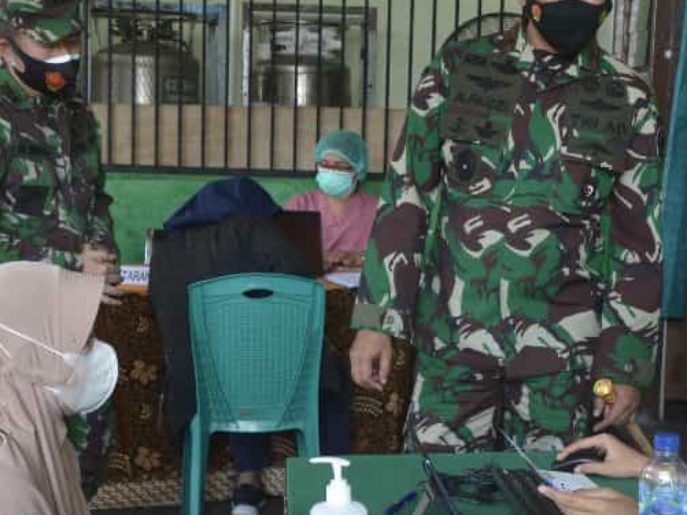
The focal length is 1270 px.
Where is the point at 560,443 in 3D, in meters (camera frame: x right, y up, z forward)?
(0.46, -0.39, 2.65)

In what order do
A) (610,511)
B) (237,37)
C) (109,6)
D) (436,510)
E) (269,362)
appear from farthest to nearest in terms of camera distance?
(237,37) → (109,6) → (269,362) → (436,510) → (610,511)

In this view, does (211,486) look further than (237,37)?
No

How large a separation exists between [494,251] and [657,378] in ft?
9.04

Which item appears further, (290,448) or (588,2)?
(290,448)

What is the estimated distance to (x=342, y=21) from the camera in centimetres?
736

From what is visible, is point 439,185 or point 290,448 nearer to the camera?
point 439,185

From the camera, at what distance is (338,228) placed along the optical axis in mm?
5048

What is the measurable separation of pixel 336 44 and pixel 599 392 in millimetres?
6272

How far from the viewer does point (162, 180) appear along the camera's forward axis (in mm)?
6462

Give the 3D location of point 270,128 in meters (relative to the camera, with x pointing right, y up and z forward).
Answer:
(-0.37, 0.67, 6.72)

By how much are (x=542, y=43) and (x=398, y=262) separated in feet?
1.82

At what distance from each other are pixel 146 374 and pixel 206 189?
684 millimetres

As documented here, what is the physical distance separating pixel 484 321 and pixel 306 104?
544cm

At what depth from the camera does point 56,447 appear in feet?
5.86

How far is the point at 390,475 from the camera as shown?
2050 mm

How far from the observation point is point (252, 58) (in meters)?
8.15

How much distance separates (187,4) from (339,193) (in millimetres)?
3798

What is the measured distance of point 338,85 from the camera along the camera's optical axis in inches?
320

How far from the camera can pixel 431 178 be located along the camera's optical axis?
2.75 metres

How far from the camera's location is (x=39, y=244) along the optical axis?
137 inches

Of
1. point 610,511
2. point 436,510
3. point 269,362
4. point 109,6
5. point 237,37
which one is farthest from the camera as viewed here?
point 237,37

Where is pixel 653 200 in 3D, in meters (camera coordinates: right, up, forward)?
(0.66, 0.12, 2.67)
